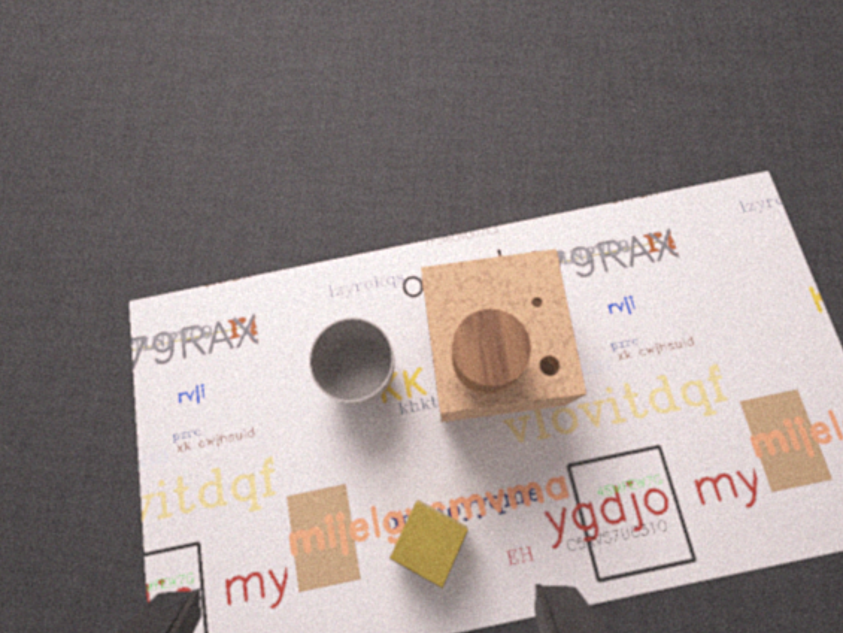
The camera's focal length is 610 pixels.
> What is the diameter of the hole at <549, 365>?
Approximately 1.3 cm
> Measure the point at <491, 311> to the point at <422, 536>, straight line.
Approximately 15.6 cm
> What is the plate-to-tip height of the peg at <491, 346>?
Approximately 4.0 cm
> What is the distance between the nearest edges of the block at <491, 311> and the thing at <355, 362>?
Approximately 2.6 cm
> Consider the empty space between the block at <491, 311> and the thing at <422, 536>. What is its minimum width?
Approximately 5.6 cm
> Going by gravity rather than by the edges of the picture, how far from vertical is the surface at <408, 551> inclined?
Approximately 90 deg
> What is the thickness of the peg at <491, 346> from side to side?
Approximately 4.6 cm
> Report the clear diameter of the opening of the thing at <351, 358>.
Approximately 5.6 cm
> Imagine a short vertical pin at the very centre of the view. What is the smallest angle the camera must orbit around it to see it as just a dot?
Approximately 14 deg
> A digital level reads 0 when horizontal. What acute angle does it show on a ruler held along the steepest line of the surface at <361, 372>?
Approximately 0 deg
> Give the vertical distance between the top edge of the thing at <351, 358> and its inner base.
Approximately 4.3 cm
